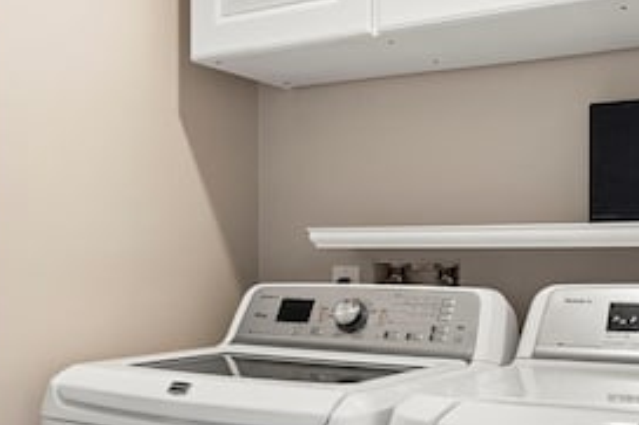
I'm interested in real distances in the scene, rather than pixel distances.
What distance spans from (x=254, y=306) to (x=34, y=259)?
1.80 feet

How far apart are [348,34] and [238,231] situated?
0.75 metres

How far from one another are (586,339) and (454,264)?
0.54 m

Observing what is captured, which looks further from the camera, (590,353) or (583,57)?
(583,57)

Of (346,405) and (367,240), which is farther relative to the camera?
(367,240)

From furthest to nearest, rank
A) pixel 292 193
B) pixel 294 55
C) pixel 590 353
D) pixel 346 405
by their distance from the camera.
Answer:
pixel 292 193 → pixel 294 55 → pixel 590 353 → pixel 346 405

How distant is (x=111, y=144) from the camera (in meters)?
2.08

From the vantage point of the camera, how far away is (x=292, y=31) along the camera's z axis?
204 cm

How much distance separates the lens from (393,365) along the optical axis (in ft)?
5.76

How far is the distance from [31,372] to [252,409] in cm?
67

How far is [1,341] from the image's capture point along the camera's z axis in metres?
1.79

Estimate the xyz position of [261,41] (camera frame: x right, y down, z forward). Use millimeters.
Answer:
(-134, -389, 2080)

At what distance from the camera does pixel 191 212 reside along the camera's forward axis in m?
2.32

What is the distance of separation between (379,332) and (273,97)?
0.93 metres

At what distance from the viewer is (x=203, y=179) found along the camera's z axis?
2.37m

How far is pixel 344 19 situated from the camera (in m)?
1.98

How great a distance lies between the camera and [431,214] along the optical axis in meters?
2.33

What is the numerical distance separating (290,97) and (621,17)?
3.24 feet

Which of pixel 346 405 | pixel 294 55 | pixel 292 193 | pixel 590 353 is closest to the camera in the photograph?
pixel 346 405

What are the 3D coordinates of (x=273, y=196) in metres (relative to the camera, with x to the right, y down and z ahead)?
(-0.13, -0.04, 2.58)

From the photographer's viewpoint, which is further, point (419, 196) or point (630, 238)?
point (419, 196)

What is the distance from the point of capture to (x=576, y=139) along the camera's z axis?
2154 millimetres

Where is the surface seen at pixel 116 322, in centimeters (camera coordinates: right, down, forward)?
(-47, 26, 206)
